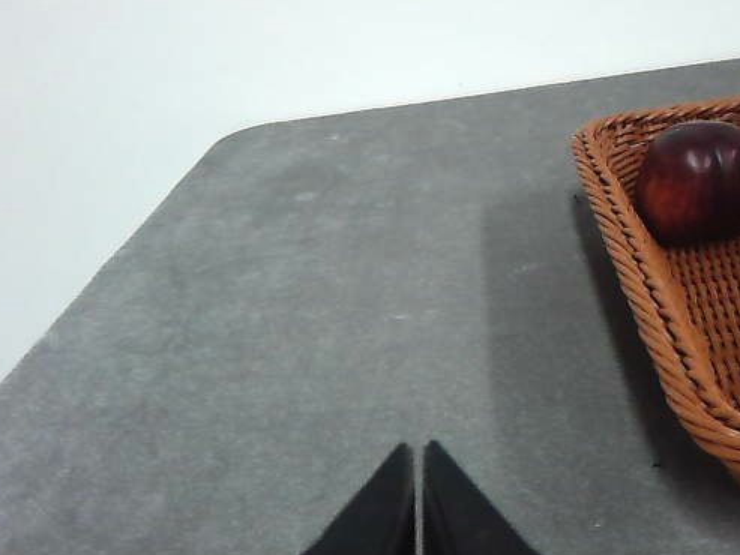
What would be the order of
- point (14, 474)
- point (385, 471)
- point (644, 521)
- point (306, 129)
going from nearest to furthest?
1. point (385, 471)
2. point (644, 521)
3. point (14, 474)
4. point (306, 129)

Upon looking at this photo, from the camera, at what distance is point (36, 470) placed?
32.8 cm

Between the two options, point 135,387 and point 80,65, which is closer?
point 135,387

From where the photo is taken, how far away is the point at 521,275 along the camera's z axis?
0.39 meters

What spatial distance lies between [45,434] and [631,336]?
29.4 cm

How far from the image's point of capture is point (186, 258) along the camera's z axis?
499mm

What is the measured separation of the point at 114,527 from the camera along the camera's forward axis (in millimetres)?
287

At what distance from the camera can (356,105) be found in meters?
0.73

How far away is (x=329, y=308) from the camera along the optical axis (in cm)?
40.3

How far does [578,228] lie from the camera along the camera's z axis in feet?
1.41

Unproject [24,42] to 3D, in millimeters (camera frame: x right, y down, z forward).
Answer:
(-356, -243, 745)

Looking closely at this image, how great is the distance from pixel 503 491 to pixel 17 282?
0.78 meters

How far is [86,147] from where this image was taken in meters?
0.79

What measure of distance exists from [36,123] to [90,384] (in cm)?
50.6

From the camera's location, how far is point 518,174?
52.1 cm

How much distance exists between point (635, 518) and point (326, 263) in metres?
0.27

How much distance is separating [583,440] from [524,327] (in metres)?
0.09

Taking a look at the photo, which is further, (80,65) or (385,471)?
(80,65)

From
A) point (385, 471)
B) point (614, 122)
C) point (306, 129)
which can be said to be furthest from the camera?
point (306, 129)

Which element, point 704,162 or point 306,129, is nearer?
point 704,162

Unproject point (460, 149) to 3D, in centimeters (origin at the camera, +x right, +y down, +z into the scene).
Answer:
(7.9, -11.3, 59.9)

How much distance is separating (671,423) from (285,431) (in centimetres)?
16.9

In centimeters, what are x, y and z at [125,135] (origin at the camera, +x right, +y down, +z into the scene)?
(-26.6, -15.5, 77.7)
